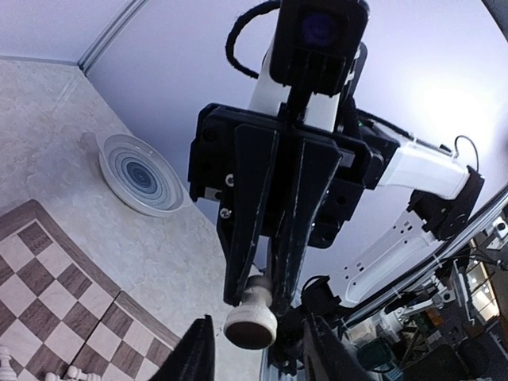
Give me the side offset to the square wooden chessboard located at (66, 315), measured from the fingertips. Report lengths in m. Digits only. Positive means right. -0.172
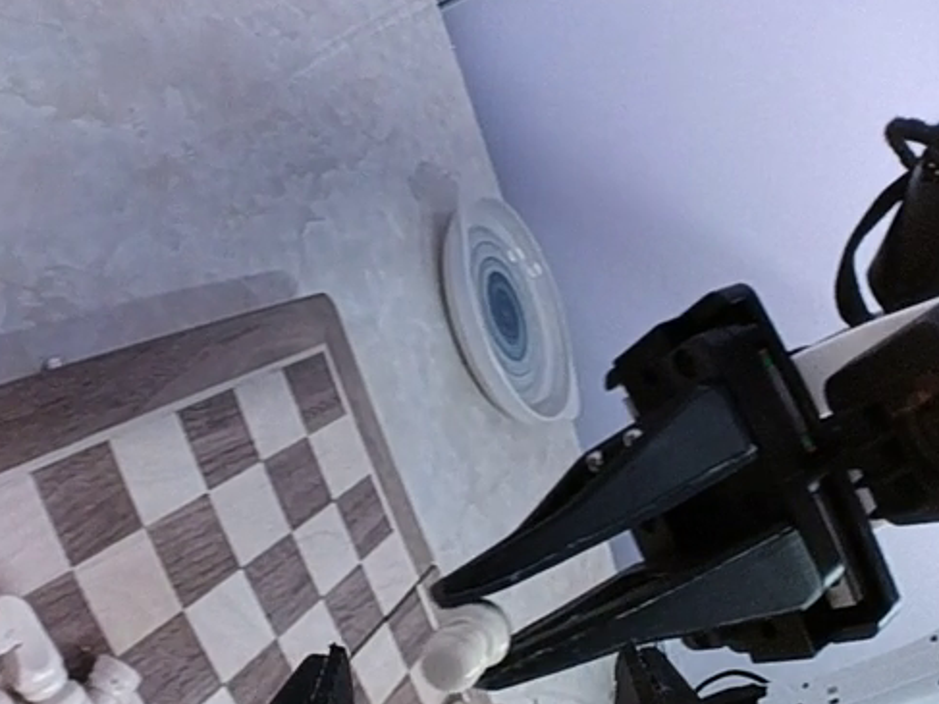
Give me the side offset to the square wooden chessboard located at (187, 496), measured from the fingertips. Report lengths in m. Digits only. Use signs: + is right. -0.097
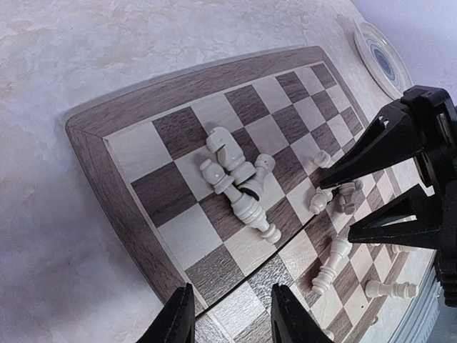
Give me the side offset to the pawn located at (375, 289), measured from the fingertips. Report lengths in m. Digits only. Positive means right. +0.138
